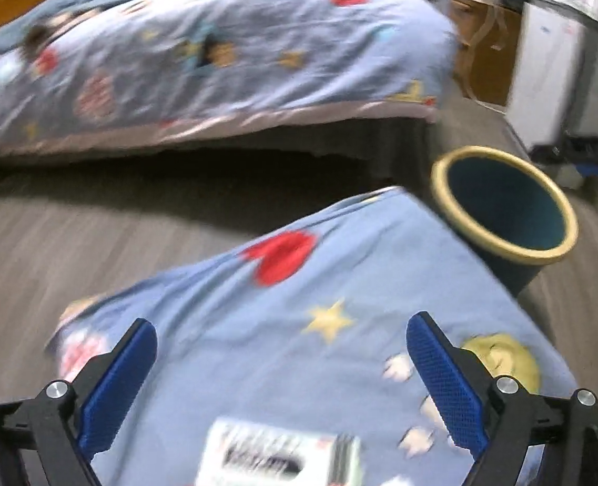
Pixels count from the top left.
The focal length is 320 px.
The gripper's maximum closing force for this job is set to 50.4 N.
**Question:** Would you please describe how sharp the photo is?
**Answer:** The photo is rather blurry, with soft detail on the fabric and the printed label.

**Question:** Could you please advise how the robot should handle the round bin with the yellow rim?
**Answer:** Please grip it gently by the rim and keep it upright so that it doesn't tip over.

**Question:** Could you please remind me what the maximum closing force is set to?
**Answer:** It is 50.4 N.

**Question:** Compute the depth of the blue patterned bedcover at [283, 304] in camera coordinates.
**Answer:** Approx. 350 millimetres

**Question:** Find the distance between the grey wood floor at [73, 241] and the camera.
**Answer:** Approx. 747 millimetres

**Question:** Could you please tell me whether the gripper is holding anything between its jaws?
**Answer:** No, the gripper's jaws are open and nothing is held between them.

